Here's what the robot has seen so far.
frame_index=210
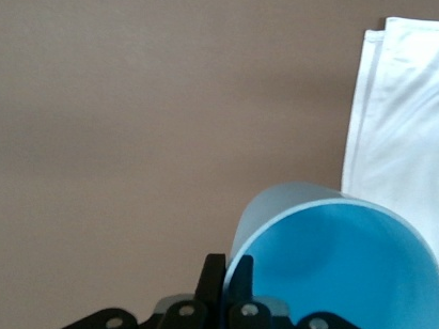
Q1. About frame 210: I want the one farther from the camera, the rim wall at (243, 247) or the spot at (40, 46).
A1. The spot at (40, 46).

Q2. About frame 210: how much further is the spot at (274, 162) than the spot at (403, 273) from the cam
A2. 27.7 cm.

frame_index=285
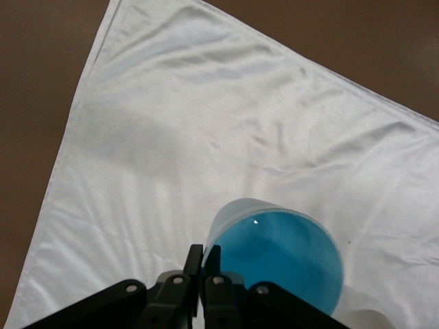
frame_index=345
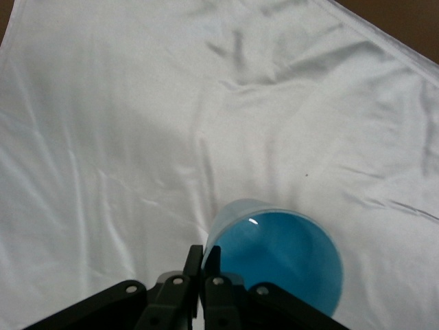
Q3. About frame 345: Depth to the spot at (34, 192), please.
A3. 38.5 cm.

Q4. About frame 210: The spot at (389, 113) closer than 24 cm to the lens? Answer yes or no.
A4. No.

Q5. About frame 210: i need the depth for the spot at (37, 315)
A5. 51.6 cm.

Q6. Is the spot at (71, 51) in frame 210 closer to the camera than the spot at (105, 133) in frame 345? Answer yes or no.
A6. No.

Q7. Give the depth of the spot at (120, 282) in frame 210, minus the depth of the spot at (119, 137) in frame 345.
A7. 13.2 cm.

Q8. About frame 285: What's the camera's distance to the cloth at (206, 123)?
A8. 36.1 cm.

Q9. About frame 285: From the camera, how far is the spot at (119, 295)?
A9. 10.5 cm.

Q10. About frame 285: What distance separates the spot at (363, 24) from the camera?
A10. 33.6 cm.

